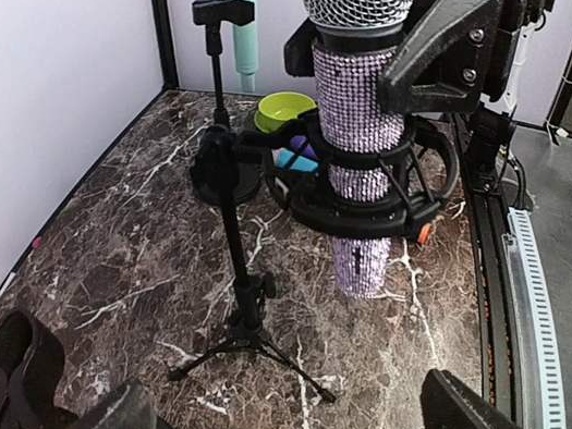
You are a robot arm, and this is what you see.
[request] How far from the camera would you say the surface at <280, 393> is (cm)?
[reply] 39.7 cm
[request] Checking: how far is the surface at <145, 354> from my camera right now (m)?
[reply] 0.424 m
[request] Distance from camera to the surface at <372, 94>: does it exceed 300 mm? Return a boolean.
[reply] False
